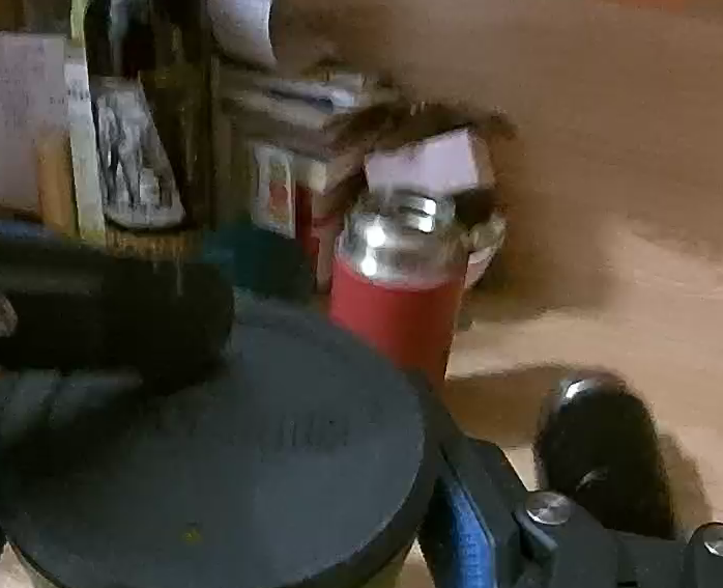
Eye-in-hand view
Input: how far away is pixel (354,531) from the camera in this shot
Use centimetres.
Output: 7.5 centimetres
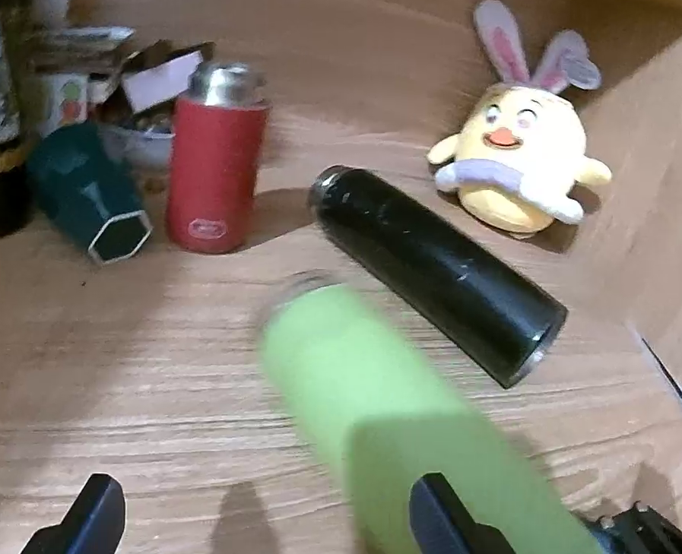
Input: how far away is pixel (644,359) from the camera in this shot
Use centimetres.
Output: 39.4 centimetres
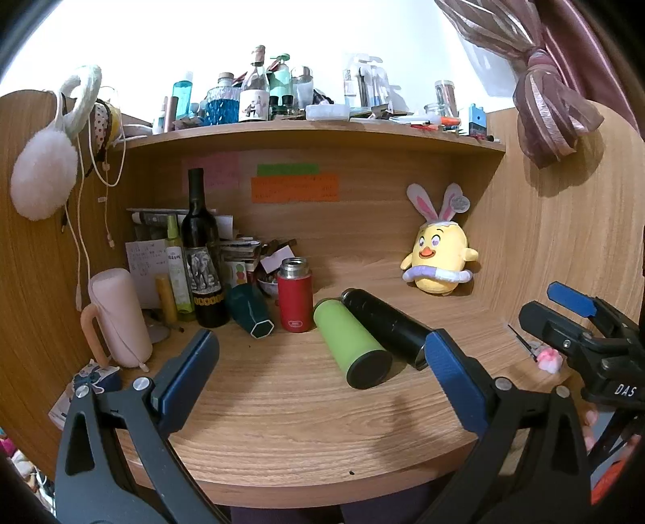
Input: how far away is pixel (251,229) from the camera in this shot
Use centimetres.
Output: 58.7 centimetres
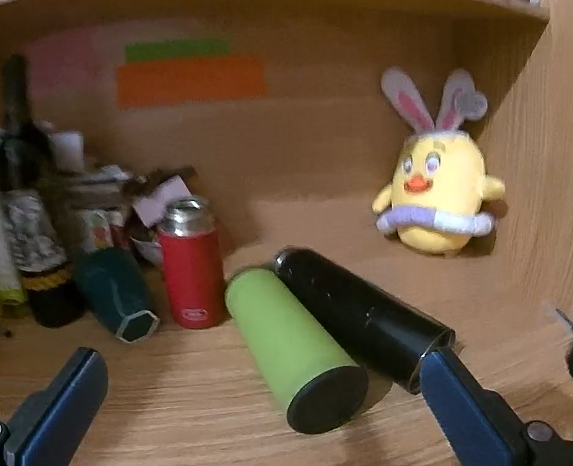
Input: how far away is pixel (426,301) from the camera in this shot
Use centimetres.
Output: 42.5 centimetres
